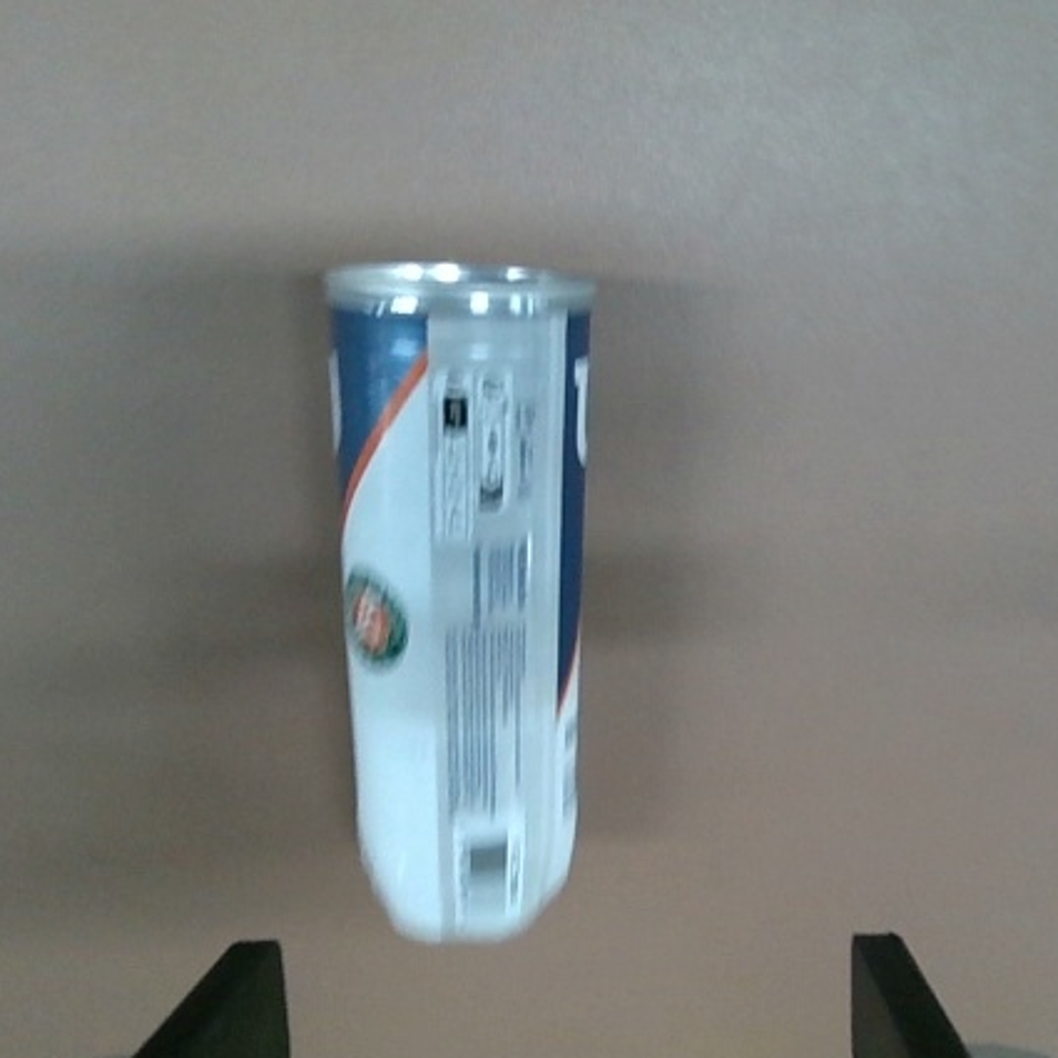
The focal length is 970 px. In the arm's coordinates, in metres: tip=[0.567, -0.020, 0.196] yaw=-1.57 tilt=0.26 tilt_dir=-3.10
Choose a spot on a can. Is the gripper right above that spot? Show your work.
Can: pixel (464, 608)
Where the gripper would land: (590, 574)
Gap right in the picture: about -0.034 m
Gap up in the picture: about 0.017 m (as if seen from straight overhead; perspective puts the point's pixel below the landing spot)
Picture right, in the arm's axes = (cos(yaw), sin(yaw)) = (cos(-1.57), sin(-1.57)) = (0.001, -1.000)
Picture up, in the arm's axes = (-sin(yaw), cos(yaw)) = (1.000, 0.001)
Move = gap right * picture right + gap up * picture up = -0.034 * (0.001, -1.000) + 0.017 * (1.000, 0.001) = (0.017, 0.034) m
Goal = tip + move = (0.567, -0.020) + (0.017, 0.034) = (0.584, 0.014) m
Length of the move = sqrt(0.017^2 + 0.034^2) = 0.038 m
Lined up (within 0.02 m)? 0.038 >= 0.02, so no
